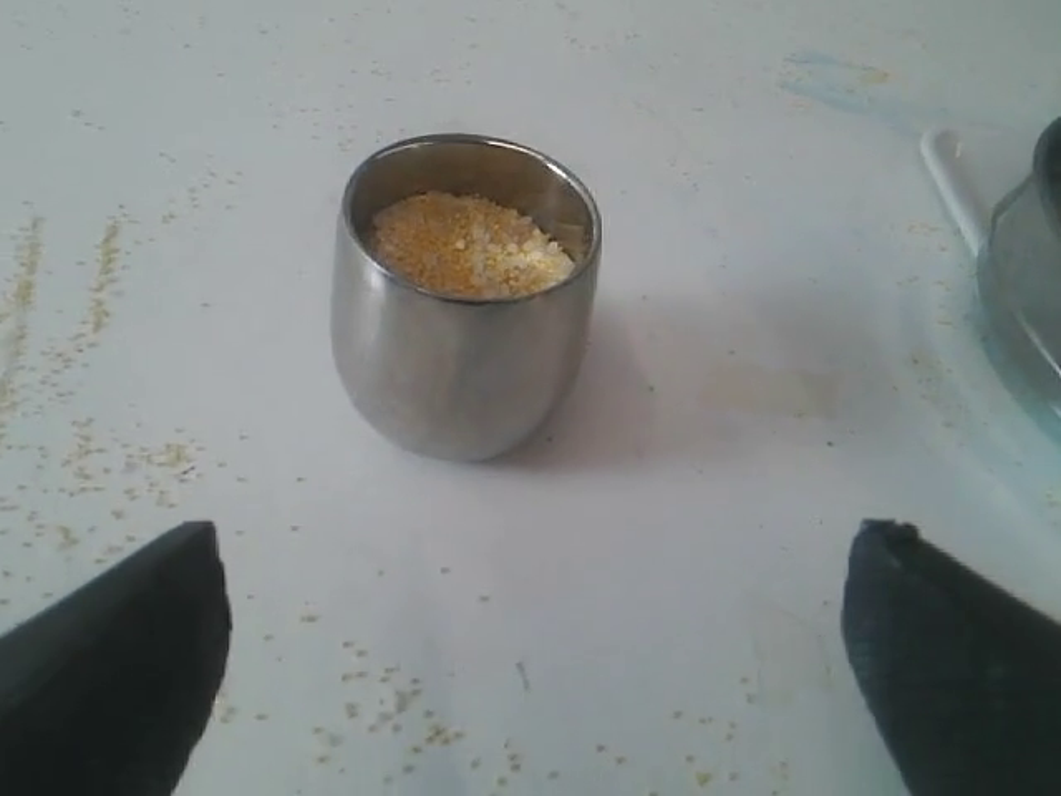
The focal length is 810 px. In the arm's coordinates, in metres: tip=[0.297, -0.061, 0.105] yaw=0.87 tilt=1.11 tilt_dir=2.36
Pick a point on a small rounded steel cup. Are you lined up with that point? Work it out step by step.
Small rounded steel cup: at (465, 300)
Spot straight below the gripper: (463, 777)
Offset right in the picture ≈ -0.013 m
Offset up in the picture ≈ 0.082 m
Picture right, in the arm's axes = (cos(yaw), sin(yaw)) = (cos(0.87), sin(0.87)) = (0.645, 0.764)
Picture up, in the arm's axes = (-sin(yaw), cos(yaw)) = (-0.764, 0.645)
Move = offset right × picture right + offset up × picture up = -0.013 × (0.645, 0.764) + 0.082 × (-0.764, 0.645) = (-0.071, 0.043) m
Target = tip + move = (0.297, -0.061) + (-0.071, 0.043) = (0.226, -0.018) m
Distance to move = √((-0.071)² + 0.043²) = 0.083 m
Lined up (within 0.02 m)? 0.083 ≥ 0.02, so no
